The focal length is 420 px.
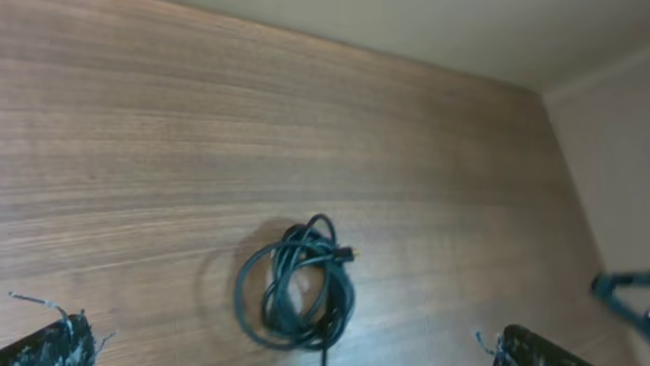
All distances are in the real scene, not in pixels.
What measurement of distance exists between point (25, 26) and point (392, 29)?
0.447 m

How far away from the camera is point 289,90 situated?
1.686ft

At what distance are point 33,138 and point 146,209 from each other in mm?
105

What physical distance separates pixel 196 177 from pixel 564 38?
2.214 ft

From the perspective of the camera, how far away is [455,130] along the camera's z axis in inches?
27.79

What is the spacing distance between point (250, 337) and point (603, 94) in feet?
2.859

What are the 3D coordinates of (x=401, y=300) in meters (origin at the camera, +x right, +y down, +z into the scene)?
(0.092, 0.142, 0.513)

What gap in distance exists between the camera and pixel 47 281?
0.302 m

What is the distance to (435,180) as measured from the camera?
0.631 m

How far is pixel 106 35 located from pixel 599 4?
2.265 ft

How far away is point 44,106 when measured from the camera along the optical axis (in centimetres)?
34.0

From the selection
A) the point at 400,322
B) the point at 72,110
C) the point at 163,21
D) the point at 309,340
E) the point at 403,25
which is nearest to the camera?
the point at 72,110

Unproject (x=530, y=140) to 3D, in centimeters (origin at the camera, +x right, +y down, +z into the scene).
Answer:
(40.8, -8.5, 86.3)

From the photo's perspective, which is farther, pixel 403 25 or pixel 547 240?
pixel 547 240

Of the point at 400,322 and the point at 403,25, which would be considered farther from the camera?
the point at 403,25

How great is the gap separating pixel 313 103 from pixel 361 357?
302mm

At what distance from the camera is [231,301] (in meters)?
0.384

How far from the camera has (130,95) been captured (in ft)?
1.276

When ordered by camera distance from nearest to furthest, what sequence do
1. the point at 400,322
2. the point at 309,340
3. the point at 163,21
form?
1. the point at 309,340
2. the point at 163,21
3. the point at 400,322

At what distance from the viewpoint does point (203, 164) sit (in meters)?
0.412

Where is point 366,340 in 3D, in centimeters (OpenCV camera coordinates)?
(4.5, 17.3, 46.3)

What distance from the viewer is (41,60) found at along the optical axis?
1.147 feet
